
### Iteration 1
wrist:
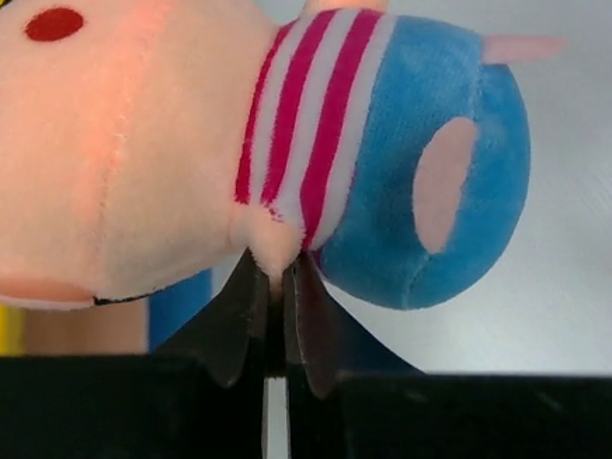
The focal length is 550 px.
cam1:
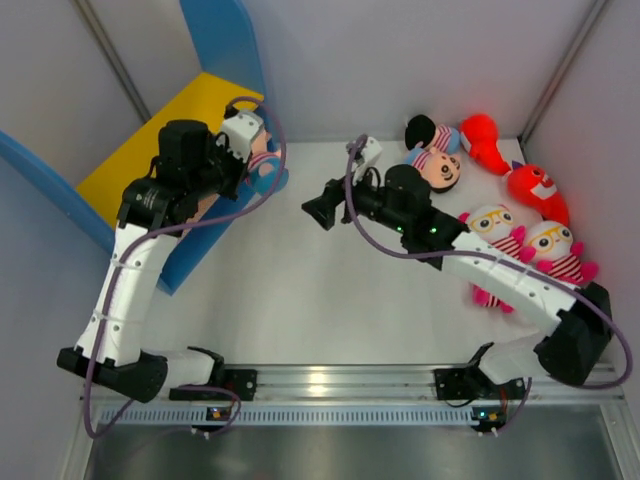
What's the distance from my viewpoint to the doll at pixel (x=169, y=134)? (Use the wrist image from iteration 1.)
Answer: 11.4 centimeters.

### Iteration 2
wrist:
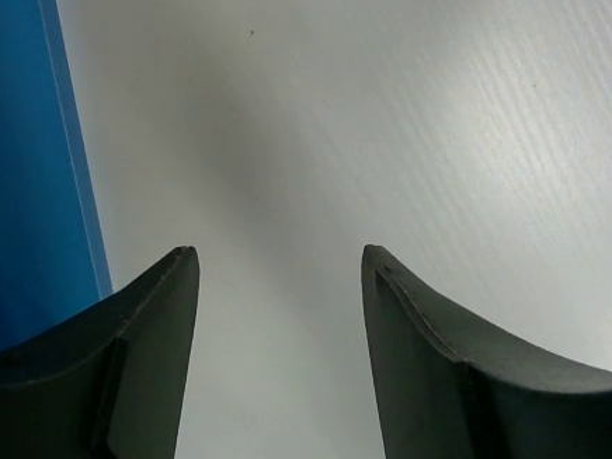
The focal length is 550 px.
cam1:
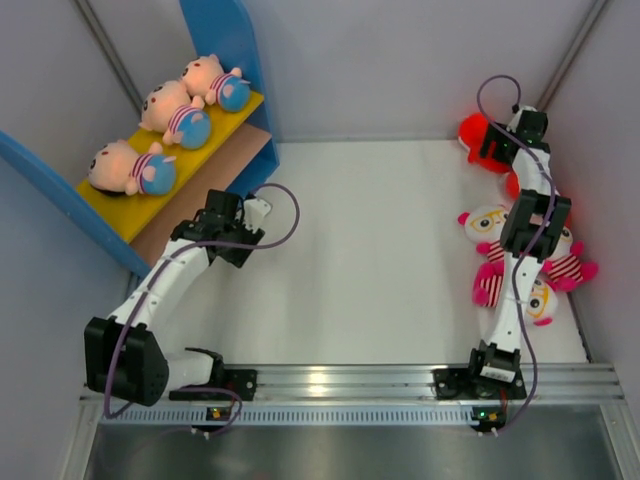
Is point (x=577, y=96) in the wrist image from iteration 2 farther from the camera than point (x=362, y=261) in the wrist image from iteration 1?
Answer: Yes.
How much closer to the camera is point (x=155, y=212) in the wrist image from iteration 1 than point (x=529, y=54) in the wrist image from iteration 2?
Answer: 9.7 centimeters.
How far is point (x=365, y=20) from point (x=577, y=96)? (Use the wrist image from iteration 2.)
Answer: 8.9 centimeters.
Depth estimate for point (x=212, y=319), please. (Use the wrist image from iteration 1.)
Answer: 9.4 centimeters.
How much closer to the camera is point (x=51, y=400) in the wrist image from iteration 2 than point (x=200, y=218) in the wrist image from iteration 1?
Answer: 6.5 centimeters.
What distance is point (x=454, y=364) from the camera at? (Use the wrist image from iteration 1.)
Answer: 48.1 centimeters.
